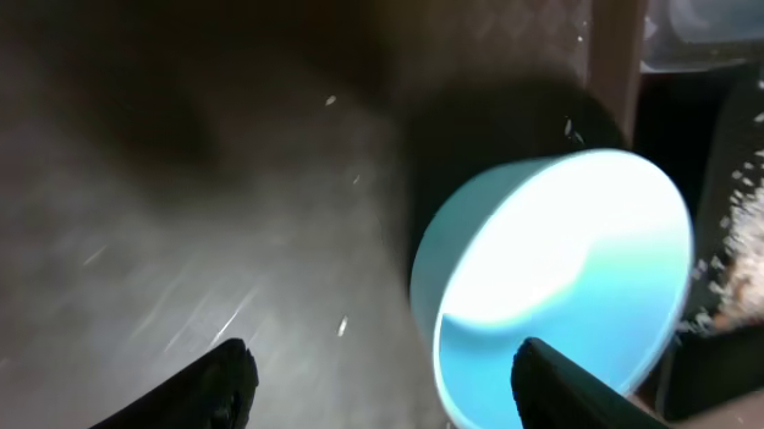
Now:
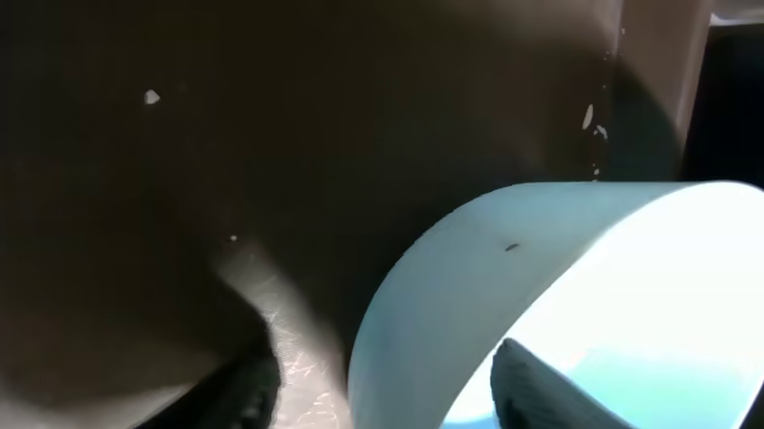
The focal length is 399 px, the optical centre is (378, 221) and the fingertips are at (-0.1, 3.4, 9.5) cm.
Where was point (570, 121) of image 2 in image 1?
[556, 128]
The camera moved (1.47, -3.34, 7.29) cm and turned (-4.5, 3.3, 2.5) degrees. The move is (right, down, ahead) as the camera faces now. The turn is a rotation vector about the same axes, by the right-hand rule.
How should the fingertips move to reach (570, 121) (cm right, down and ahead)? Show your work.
In image 1: (556, 128)
Lens distortion: small
Corrected for the turn = (556, 128) rotated by (4.5, -3.3, -2.5) degrees = (528, 90)
Parallax in x = 528 - 570 = -42 px
Pixels from centre = 528 - 378 = 150 px
Depth = (focal length · move right - pixels from centre · move ahead) / parallax = (399 · 1.47 - 150 · 7.29) / (-42) = (586.53 - 1093.5) / (-42) = -506.97 / (-42) = 12.1 cm
Right of the camera = (x - centre x) · depth / focal length = (570 - 378) · 12.1 / 399 = 5.8 cm
Down from the camera = (y - centre y) · depth / focal length = (121 - 221) · 12.1 / 399 = -3.0 cm
From the fingertips = (right, down, depth) - fingertips = (5.8, -3.0, 12.1) - (-0.1, 3.4, 9.5) = (5.9, -6.4, 2.6) cm
If I closed now, would that point be between the fingertips? no
